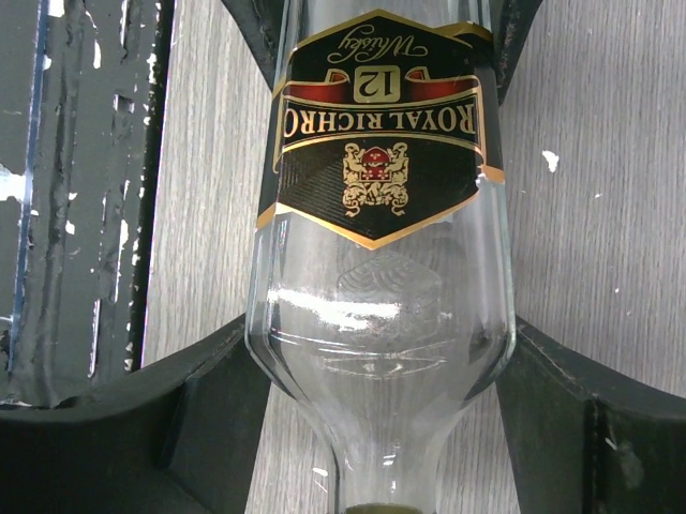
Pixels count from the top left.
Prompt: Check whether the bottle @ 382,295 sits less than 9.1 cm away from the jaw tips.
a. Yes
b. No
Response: a.

